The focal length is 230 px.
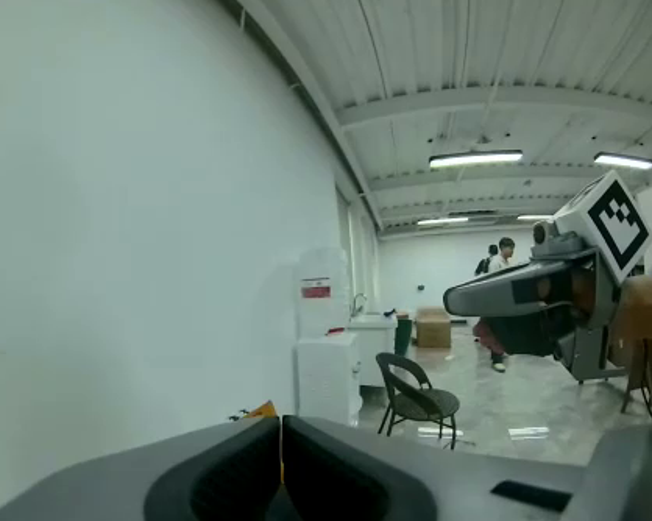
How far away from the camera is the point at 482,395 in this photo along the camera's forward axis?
7.282 ft

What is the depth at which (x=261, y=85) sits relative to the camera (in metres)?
1.461

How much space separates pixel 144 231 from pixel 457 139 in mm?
3992

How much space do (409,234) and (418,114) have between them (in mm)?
3151

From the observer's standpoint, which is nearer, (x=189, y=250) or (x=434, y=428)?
(x=189, y=250)

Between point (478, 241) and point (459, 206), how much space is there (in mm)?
847

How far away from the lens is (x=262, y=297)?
1126 millimetres

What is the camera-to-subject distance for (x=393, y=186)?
14.561 feet

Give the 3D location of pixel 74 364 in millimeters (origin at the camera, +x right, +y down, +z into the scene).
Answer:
(-575, 218, 320)

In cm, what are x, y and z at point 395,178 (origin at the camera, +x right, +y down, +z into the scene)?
(129.8, -153.0, 441.9)

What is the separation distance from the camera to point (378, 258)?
5.355m

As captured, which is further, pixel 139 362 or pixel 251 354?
pixel 251 354

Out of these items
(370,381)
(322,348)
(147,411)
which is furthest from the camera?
(370,381)

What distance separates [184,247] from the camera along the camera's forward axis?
72.3 cm

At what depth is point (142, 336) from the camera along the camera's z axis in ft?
1.685

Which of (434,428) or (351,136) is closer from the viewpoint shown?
(434,428)

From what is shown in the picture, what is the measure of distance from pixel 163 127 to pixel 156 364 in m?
0.816

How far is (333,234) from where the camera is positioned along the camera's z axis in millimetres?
2514

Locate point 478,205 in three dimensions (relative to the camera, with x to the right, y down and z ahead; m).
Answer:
(3.379, -1.301, 5.019)

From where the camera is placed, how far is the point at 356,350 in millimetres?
1380

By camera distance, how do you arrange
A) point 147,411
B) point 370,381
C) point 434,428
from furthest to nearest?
point 370,381 > point 434,428 > point 147,411

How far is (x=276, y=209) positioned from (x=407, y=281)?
438.0cm

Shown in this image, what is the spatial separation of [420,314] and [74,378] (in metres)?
5.313
